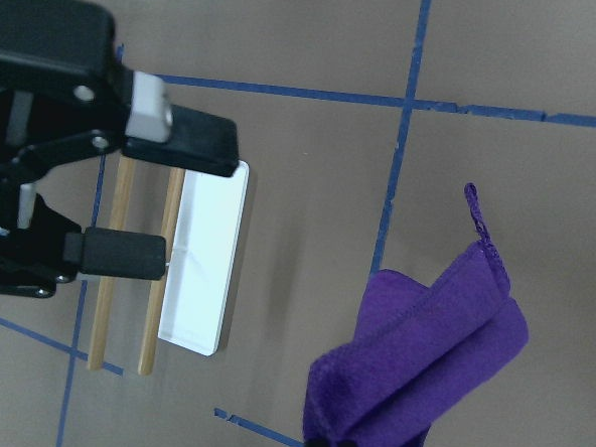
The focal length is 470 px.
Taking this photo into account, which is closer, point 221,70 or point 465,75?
point 465,75

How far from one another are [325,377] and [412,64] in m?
0.383

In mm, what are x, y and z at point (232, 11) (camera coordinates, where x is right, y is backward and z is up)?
(-81, -567, 261)

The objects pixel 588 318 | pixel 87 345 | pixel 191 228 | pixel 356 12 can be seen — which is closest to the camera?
pixel 588 318

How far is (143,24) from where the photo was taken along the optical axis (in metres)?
0.617

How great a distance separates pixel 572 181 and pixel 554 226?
4.4 cm

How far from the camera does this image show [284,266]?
544 mm

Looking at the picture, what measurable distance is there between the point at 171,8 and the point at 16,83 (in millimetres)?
500

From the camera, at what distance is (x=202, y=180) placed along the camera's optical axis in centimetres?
58.1

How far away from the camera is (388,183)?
498 millimetres

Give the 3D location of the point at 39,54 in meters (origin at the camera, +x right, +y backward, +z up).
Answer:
(-0.089, -0.157, 0.058)

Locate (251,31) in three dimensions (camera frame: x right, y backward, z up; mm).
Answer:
(-57, -557, 232)

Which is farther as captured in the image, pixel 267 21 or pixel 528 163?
pixel 267 21

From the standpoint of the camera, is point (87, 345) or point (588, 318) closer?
point (588, 318)

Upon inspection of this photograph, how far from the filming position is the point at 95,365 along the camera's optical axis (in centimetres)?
48.9

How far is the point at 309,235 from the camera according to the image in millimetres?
532

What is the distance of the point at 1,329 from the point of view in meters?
0.726

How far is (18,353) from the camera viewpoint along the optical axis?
0.712m

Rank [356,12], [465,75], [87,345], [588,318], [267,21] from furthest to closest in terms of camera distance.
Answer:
[87,345] → [267,21] → [356,12] → [465,75] → [588,318]

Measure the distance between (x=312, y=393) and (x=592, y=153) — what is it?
37.3 cm

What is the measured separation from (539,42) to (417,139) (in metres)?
0.142

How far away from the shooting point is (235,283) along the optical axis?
56.8 centimetres

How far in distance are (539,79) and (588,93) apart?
0.044 meters
